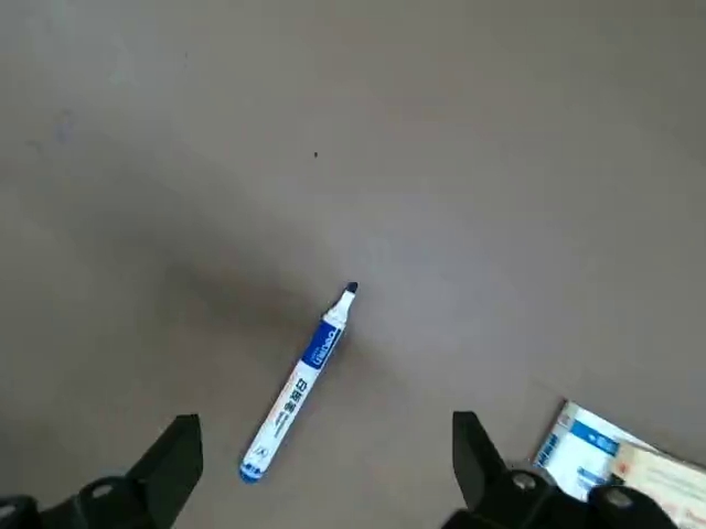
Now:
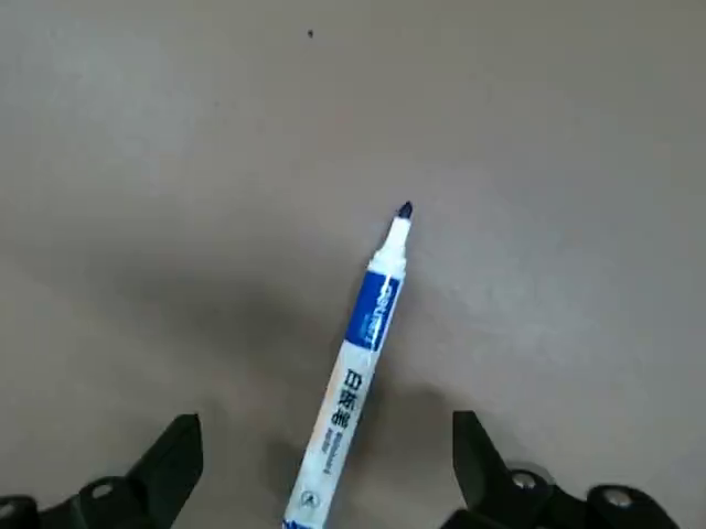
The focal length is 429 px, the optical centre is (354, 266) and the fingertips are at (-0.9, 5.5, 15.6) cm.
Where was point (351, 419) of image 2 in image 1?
[296, 407]
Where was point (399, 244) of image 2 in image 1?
[345, 307]
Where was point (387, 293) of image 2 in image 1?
[332, 336]
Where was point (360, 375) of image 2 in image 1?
[306, 382]
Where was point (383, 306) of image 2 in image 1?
[328, 344]
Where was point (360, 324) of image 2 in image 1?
[311, 353]
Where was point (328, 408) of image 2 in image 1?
[283, 399]
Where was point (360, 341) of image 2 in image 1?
[310, 362]
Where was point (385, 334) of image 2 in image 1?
[326, 360]
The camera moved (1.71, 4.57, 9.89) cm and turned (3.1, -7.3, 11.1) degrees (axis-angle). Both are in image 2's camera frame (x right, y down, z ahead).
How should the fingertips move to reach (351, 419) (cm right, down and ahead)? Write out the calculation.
Same point in image 1: (296, 407)
Lens distortion: small
With the camera's turn undone = (296, 407) rotated by (-3.1, 7.3, -11.1) degrees = (381, 436)
Shift in x = 381 - 351 = 30 px
Pixels from centre = 381 - 354 = 27 px
Depth = (focal length * move right - pixels from centre * move ahead) / shift = (429 * 1.71 - 27 * 9.89) / 30 = (733.59 - 267.03) / 30 = 466.56 / 30 = 15.6 cm
Right of the camera = (x - centre x) * depth / focal length = (351 - 354) * 15.6 / 429 = -0.1 cm
Down from the camera = (y - centre y) * depth / focal length = (419 - 266) * 15.6 / 429 = 5.6 cm
Offset = (right, down, depth) - fingertips = (-0.1, 5.6, 15.6) - (-0.9, 5.5, 15.6) = (0.8, 0.1, 0.0) cm
Is that point where the fingertips would close? yes
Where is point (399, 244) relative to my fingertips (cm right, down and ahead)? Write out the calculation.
Same point in image 1: (345, 307)
Lens distortion: small
With the camera's turn undone = (345, 307) rotated by (-3.1, 7.3, -11.1) degrees = (410, 326)
Shift in y = 326 - 244 = 82 px
Pixels from centre = 326 - 266 = 60 px
Depth = (focal length * move down - pixels from centre * move ahead) / shift = (429 * 4.57 - 60 * 9.89) / 82 = (1960.53 - 593.4) / 82 = 1367.13 / 82 = 16.7 cm
Right of the camera = (x - centre x) * depth / focal length = (399 - 354) * 16.7 / 429 = 1.8 cm
Down from the camera = (y - centre y) * depth / focal length = (244 - 266) * 16.7 / 429 = -0.9 cm
Offset = (right, down, depth) - fingertips = (1.8, -0.9, 16.7) - (-0.9, 5.5, 15.6) = (2.7, -6.4, 1.1) cm
Is that point where the fingertips would close? no
